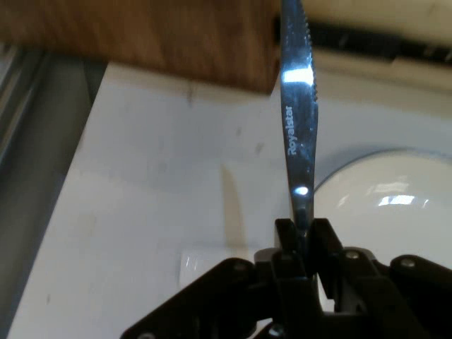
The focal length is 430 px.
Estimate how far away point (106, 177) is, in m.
0.421
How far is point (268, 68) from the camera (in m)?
0.389
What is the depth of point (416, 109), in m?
0.401
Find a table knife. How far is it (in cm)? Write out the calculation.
Pixel: (297, 127)
Endpoints: (283, 130), (316, 129)
Span in the image = √((316 - 283)² + (130 - 129)²) = 33 px
True span ≈ 1.3 cm
Depth = focal length · true span / span in the image = 430 · 1.3 / 33 = 16.9 cm
